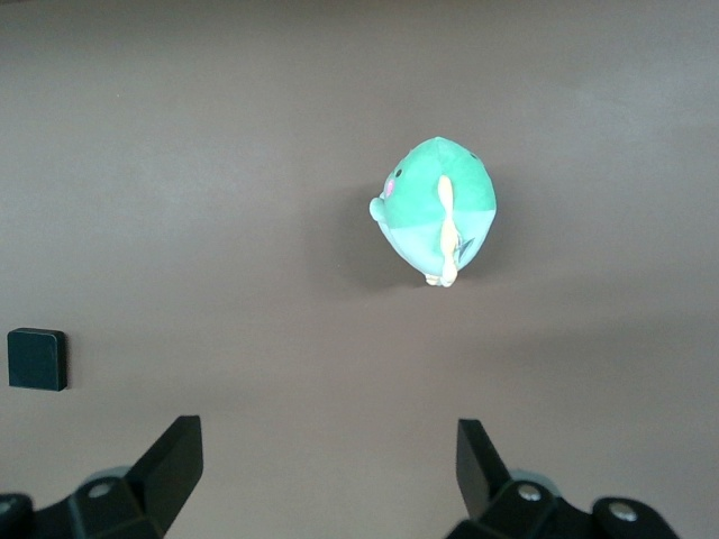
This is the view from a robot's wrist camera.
How far into the scene is the surface at (288, 202), counting from the camera?
A) 0.89 m
B) 0.56 m
=> B)
Estimate how far from the lens the surface at (162, 149) is.
A) 0.56 m
B) 1.24 m
C) 0.12 m
D) 0.26 m
=> A)
How distant is the surface at (570, 215) from the surface at (382, 416)?
A) 0.72 m
B) 0.35 m
=> B)
How far off is the surface at (570, 215) from whoever took this picture?
A) 0.54 m
B) 1.08 m
=> A)
